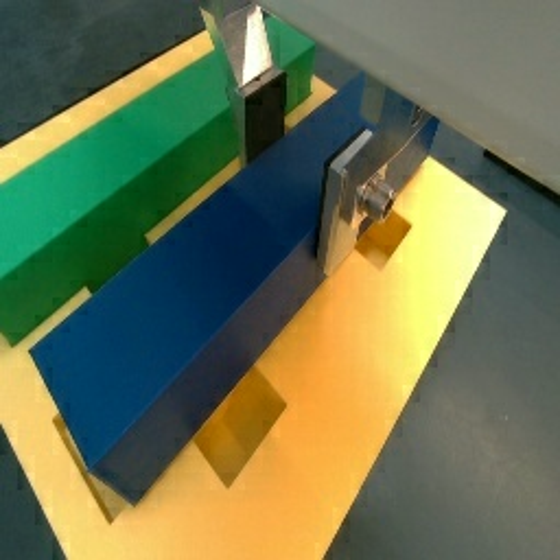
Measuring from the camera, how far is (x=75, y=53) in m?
0.288

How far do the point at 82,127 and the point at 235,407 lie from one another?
15.6cm

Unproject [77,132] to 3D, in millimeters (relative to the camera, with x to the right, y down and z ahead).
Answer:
(-117, -67, 203)

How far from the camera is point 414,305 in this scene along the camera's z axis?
0.160 metres

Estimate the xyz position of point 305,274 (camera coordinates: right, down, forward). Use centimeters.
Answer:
(1.3, -0.2, 13.8)

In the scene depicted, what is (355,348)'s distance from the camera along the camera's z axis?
5.85 inches

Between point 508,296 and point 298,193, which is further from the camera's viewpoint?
point 508,296

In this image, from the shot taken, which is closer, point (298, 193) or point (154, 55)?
point (298, 193)

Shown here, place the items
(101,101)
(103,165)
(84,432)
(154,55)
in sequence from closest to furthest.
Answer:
(84,432) → (103,165) → (101,101) → (154,55)

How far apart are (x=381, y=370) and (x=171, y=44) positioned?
315mm

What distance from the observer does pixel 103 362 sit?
0.323 ft

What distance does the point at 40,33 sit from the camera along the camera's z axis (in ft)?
0.896

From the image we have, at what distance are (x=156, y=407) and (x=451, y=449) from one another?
0.539ft

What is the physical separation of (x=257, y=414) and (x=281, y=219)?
7.3cm

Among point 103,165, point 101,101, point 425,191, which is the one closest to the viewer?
point 103,165

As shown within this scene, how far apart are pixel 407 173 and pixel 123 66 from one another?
26.6cm

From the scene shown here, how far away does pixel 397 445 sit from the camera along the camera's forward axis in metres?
0.186

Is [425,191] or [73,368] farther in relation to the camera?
[425,191]

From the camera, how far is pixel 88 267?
0.154m

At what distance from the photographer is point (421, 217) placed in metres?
0.186

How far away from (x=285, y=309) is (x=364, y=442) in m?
0.049

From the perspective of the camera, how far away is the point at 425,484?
7.00 inches

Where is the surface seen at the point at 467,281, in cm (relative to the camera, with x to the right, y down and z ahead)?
(9.6, -0.1, 16.9)
